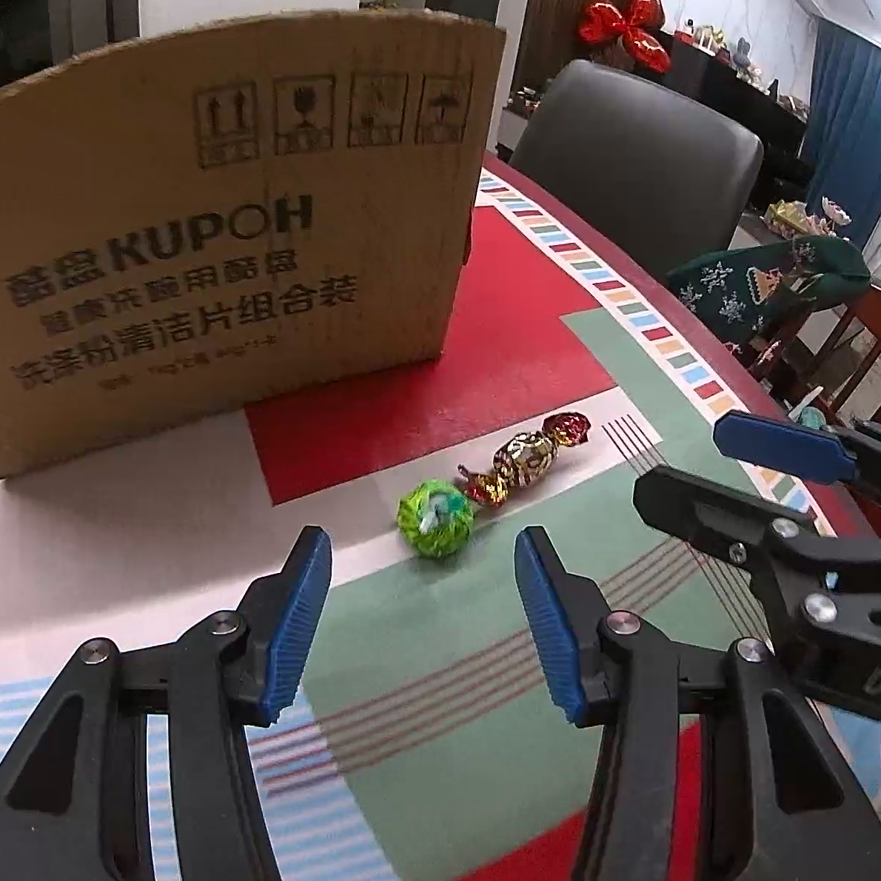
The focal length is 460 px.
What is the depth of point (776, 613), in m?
0.066
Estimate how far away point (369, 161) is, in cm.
12.2
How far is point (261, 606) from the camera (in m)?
0.083
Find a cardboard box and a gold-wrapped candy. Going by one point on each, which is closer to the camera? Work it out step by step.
Cardboard box: pixel (155, 234), depth ≈ 10.9 cm
Gold-wrapped candy: pixel (525, 457), depth ≈ 16.7 cm
Comparison: 10.9 < 16.7
Closer to the camera: cardboard box
